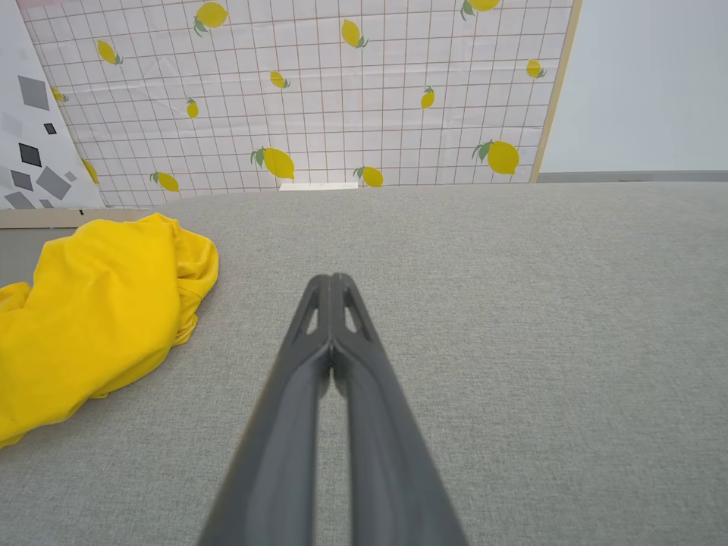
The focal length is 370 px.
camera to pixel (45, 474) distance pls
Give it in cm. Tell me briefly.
The camera sees pixel (45, 474) at a depth of 20.7 cm.

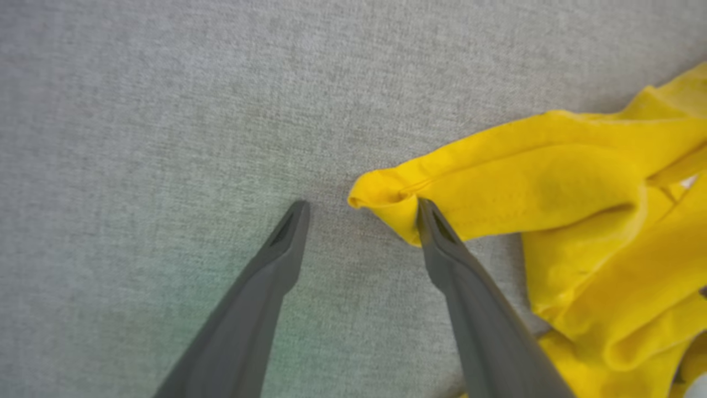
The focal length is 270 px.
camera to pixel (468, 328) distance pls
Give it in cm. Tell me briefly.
The camera sees pixel (468, 328) at a depth of 6.2 cm.

